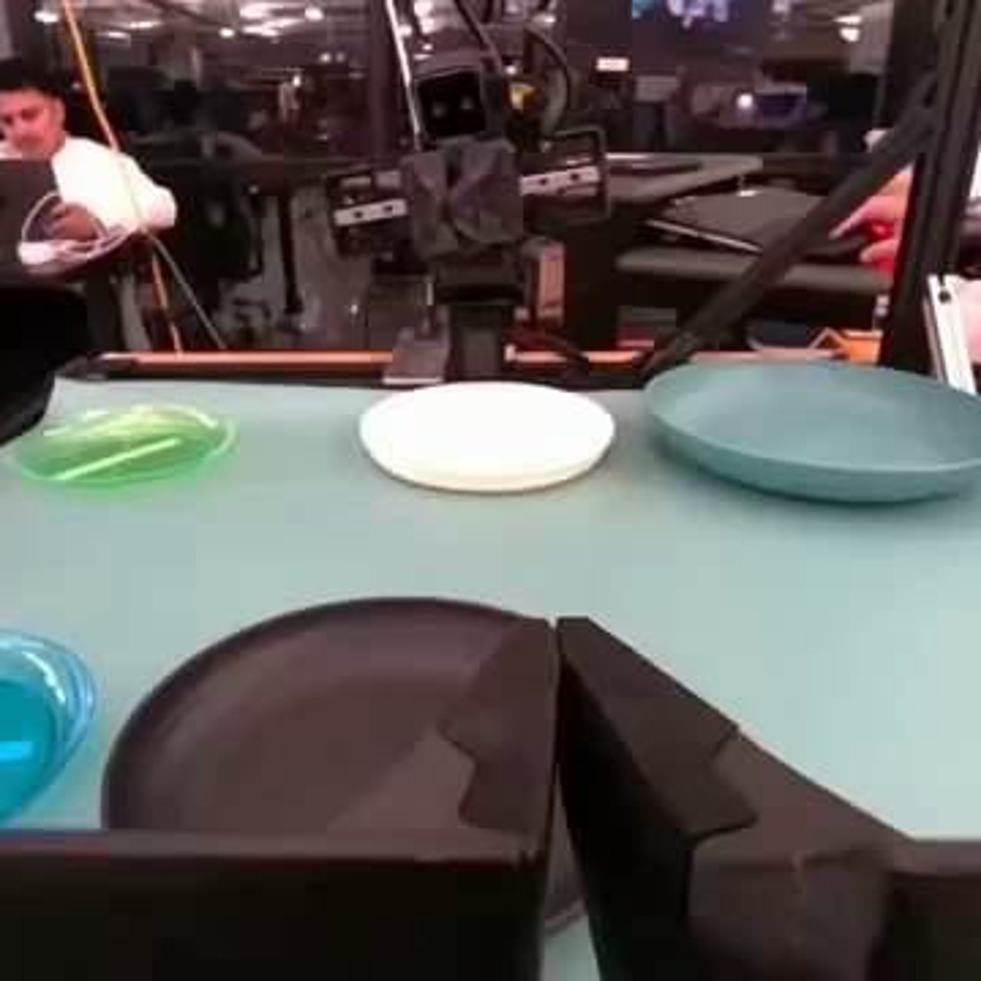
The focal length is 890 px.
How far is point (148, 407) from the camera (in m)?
0.72
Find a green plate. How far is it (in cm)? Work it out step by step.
Pixel: (134, 445)
Edge pixels: (17, 445), (227, 445)
Size in pixels = 227 − 17 = 210 px
True size ≈ 15.8 cm
Distance = focal length × true size / size in pixels = 890 × 15.8 / 210 = 67.0 cm
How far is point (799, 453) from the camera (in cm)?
64.8
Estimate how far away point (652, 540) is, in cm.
52.9
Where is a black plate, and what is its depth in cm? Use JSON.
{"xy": [284, 720], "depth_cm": 37.1}
